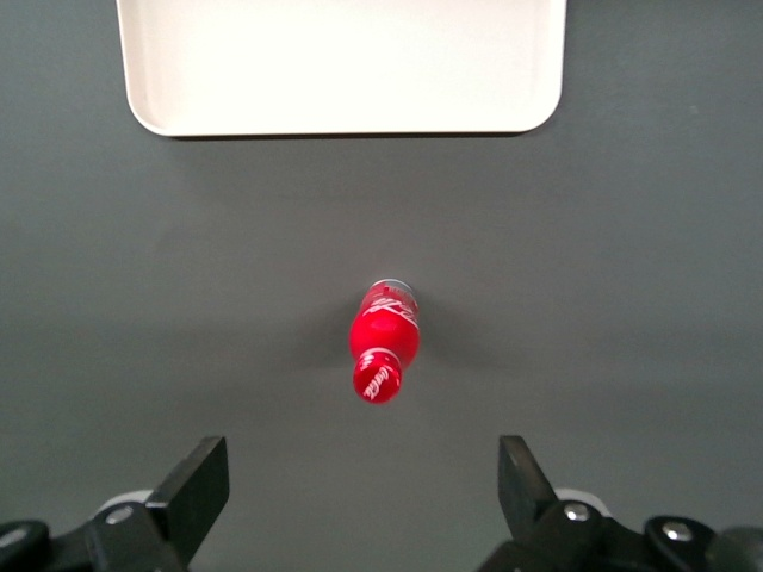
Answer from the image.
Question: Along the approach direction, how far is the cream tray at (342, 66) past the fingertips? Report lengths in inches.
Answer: 11.0 in

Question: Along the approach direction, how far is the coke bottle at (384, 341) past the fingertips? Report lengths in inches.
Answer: 6.0 in

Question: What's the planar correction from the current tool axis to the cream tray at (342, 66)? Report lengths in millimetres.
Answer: 31 mm left, 215 mm up

